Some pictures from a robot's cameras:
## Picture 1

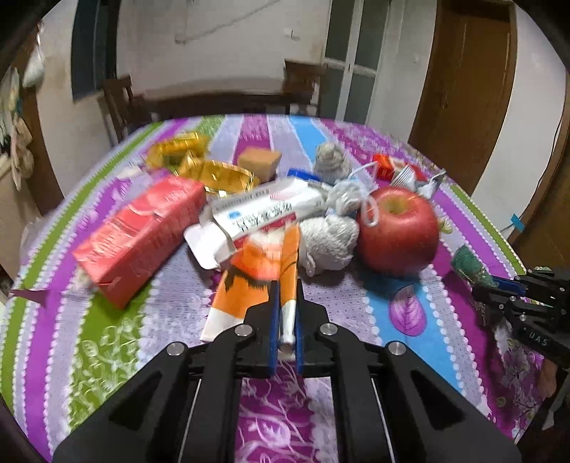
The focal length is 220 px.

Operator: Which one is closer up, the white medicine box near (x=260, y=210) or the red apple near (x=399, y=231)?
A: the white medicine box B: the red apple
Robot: B: the red apple
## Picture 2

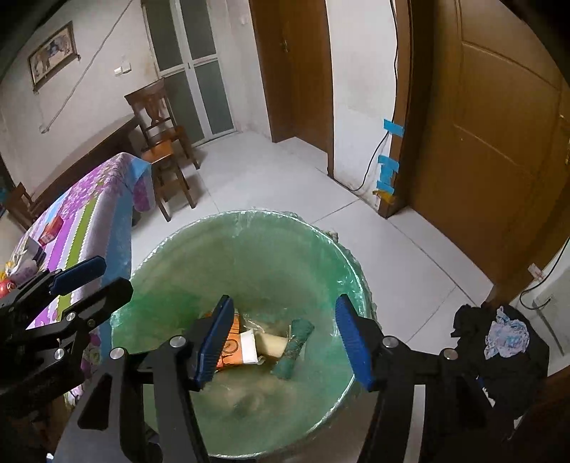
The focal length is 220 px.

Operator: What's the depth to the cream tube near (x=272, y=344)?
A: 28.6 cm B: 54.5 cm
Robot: A: 28.6 cm
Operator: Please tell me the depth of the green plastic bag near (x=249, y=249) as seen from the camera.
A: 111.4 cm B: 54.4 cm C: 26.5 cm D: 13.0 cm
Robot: C: 26.5 cm
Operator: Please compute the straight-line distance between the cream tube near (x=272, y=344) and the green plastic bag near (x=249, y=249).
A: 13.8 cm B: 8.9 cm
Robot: A: 13.8 cm
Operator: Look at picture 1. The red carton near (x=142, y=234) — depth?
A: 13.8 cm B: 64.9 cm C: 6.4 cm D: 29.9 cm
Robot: A: 13.8 cm
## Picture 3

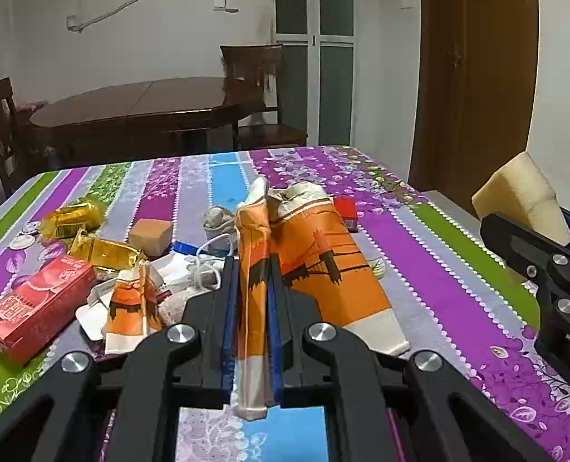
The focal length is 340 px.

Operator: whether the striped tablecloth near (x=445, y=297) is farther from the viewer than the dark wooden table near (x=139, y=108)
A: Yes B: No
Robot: B: No
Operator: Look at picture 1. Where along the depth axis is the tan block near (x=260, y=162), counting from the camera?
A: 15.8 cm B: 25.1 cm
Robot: B: 25.1 cm
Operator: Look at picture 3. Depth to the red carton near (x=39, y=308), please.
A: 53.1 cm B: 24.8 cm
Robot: B: 24.8 cm
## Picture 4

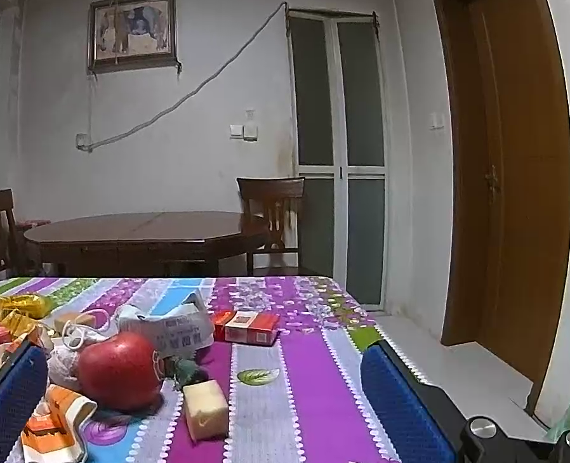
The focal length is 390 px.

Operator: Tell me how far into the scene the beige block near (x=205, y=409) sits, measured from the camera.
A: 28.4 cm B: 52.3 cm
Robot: A: 28.4 cm
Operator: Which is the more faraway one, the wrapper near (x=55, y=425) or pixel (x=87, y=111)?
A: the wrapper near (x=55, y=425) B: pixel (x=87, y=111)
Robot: B: pixel (x=87, y=111)
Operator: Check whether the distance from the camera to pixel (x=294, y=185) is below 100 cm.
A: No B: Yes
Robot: A: No
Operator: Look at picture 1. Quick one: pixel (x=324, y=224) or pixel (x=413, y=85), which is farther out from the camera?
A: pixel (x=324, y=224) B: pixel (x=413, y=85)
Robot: B: pixel (x=413, y=85)
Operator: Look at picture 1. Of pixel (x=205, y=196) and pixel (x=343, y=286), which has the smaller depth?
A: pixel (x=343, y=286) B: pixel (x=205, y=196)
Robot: A: pixel (x=343, y=286)
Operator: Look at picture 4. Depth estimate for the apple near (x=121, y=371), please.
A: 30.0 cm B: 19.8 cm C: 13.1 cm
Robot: A: 30.0 cm
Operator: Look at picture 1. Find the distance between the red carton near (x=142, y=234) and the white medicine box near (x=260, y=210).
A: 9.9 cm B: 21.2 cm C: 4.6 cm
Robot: A: 9.9 cm
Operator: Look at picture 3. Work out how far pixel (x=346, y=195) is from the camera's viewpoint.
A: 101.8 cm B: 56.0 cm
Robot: B: 56.0 cm
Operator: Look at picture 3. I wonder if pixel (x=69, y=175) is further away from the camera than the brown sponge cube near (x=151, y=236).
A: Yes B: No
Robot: A: Yes
